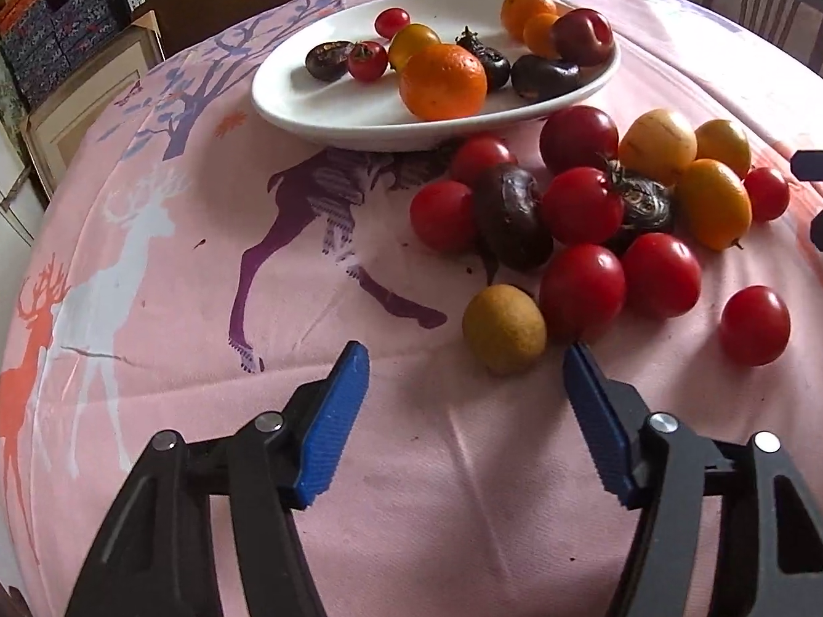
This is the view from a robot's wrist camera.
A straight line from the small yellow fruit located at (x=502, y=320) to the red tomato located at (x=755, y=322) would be 4 in long.
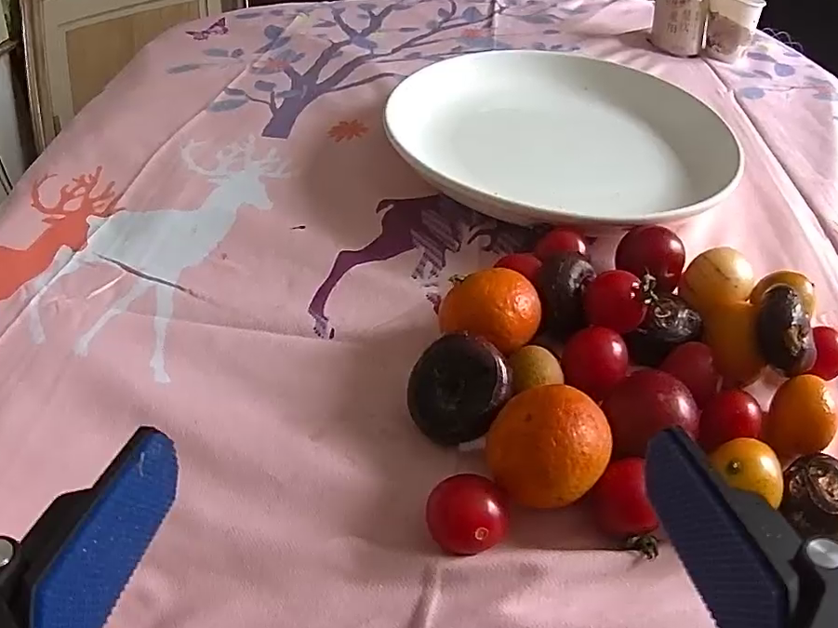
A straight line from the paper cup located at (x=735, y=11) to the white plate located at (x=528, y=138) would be 15 in long.
